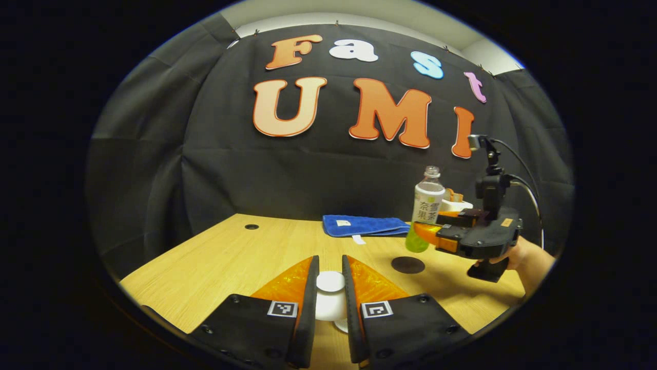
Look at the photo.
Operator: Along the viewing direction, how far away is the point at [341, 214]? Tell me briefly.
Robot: Roughly 70.6 cm.
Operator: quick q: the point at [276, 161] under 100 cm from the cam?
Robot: Yep
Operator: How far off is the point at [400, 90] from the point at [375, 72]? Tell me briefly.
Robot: Somewhere around 14.9 cm.
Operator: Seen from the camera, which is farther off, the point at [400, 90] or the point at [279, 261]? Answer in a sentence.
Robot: The point at [400, 90] is further away.
